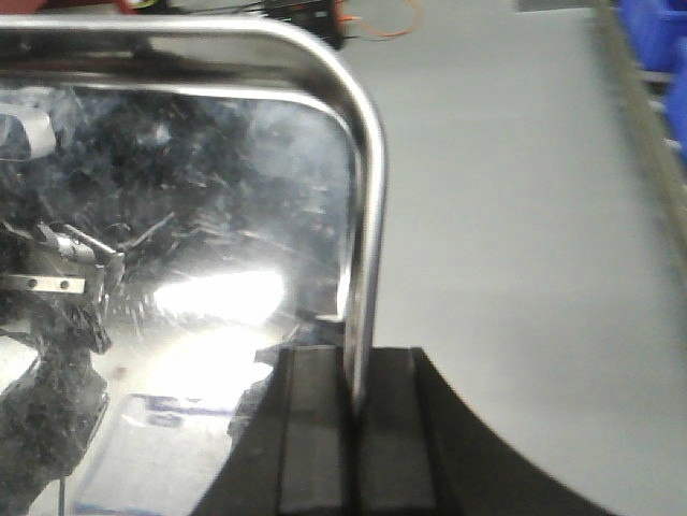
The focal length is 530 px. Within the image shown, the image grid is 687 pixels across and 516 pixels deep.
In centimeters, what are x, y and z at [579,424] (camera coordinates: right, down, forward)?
(44.9, 34.8, 102.0)

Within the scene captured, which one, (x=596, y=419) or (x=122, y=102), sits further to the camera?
(x=596, y=419)

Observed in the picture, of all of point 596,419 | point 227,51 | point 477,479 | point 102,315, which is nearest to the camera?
point 477,479

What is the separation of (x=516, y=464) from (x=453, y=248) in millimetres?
1053

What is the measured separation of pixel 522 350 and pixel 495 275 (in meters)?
0.164

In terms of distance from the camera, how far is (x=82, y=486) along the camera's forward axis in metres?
0.186

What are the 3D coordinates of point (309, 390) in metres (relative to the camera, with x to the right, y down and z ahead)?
(-0.006, 0.027, 0.096)

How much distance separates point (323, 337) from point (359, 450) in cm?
8.5

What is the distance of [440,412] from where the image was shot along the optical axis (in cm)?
8.6

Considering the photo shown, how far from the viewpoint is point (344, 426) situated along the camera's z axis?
88 millimetres

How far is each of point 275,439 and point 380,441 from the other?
0.017 m

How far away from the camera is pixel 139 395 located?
0.176 metres

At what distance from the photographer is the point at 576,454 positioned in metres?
1.004

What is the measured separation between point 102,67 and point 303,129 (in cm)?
6.9

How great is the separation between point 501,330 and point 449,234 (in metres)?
0.229

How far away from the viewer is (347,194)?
163 mm

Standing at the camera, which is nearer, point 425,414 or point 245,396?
point 425,414

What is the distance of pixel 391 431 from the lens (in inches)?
3.38

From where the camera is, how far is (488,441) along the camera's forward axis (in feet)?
0.255

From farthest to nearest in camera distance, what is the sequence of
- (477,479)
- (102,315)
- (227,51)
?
1. (102,315)
2. (227,51)
3. (477,479)

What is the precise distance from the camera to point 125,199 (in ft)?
0.634

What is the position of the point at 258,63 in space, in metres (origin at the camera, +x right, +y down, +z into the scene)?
(-0.025, -0.053, 0.159)

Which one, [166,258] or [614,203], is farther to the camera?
[614,203]
